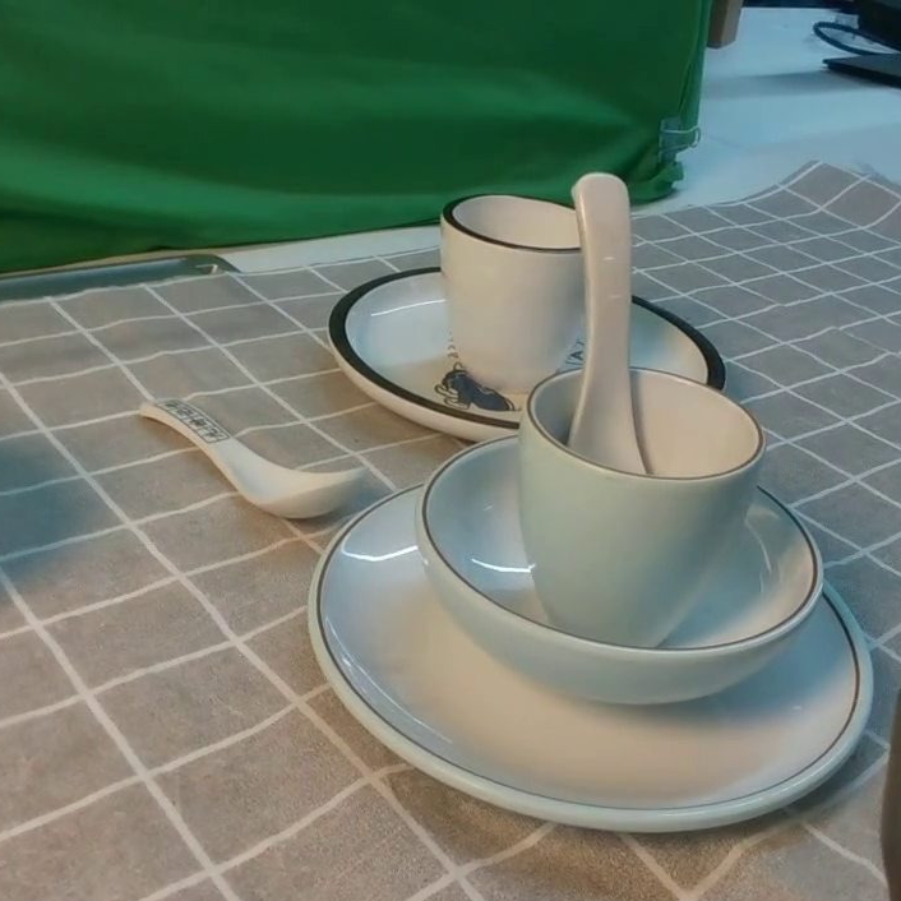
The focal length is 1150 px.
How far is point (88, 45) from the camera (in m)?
0.576
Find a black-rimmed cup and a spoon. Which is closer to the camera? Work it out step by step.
Black-rimmed cup: at (628, 534), depth ≈ 32.4 cm
Spoon: at (294, 493), depth ≈ 43.1 cm
Comparison: 32.4 < 43.1
Closer to the camera: black-rimmed cup
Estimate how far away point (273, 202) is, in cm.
67.1
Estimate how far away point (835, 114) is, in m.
1.208
